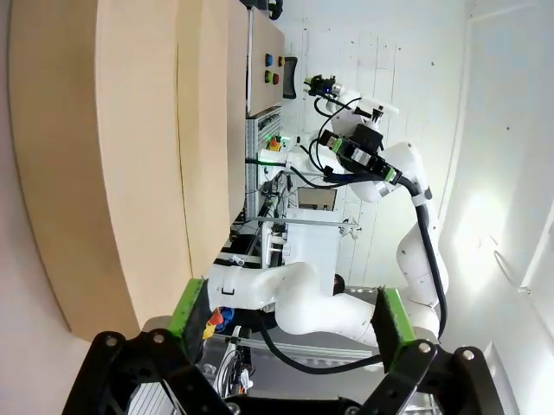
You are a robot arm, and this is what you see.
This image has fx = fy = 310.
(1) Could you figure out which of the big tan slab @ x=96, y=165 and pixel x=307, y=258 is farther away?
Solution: Pixel x=307, y=258, it's more distant.
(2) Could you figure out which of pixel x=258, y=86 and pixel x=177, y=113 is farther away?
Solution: Pixel x=258, y=86, it's more distant.
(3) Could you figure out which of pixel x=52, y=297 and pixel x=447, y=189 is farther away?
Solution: Pixel x=447, y=189, it's more distant.
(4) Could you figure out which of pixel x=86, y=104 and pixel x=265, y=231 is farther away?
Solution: Pixel x=265, y=231, it's more distant.
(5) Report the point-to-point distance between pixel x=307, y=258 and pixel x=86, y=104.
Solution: The distance is about 1914 millimeters.
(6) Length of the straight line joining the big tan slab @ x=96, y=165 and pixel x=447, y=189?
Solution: About 3653 millimeters.
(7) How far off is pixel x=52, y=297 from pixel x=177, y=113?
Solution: I get 211 millimeters.
